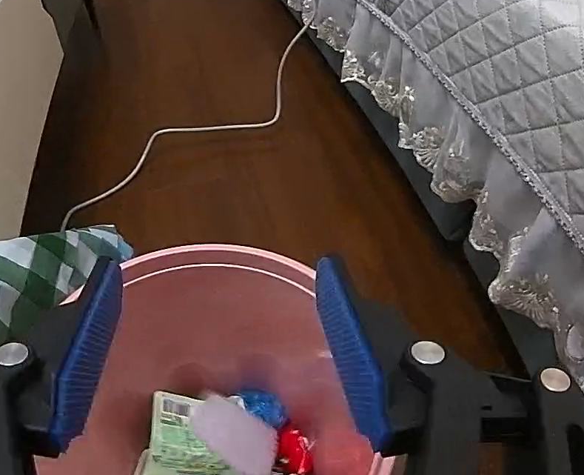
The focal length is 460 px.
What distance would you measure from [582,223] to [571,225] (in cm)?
1.3

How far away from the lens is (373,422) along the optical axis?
0.08 metres

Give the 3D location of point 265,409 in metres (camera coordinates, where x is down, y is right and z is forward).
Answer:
(0.174, -0.021, 0.436)

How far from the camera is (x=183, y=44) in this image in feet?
3.60

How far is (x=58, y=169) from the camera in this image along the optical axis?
798 mm

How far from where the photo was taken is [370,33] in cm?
60.8

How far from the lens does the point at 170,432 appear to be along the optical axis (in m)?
0.40

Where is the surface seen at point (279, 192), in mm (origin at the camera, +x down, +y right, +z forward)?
(-74, -21, 747)

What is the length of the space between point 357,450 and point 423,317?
1.074ft

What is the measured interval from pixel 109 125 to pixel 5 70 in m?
0.41

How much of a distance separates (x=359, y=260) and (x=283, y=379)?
270 mm

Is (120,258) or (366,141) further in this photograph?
(366,141)

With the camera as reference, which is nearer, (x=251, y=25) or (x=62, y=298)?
(x=62, y=298)

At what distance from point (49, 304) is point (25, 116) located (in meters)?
0.37

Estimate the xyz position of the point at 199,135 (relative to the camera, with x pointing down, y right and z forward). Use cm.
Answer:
(-19.6, -17.8, 84.8)

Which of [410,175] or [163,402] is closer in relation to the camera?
[163,402]

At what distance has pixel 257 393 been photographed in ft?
1.49

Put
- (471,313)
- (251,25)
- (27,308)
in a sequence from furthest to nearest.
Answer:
(251,25), (471,313), (27,308)

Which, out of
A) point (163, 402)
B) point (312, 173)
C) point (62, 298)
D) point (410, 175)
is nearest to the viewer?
point (62, 298)

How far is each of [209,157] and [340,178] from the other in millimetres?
241

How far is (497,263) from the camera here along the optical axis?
1.600 ft

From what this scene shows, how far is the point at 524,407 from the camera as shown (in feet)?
0.26

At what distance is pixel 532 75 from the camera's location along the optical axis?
0.33 meters
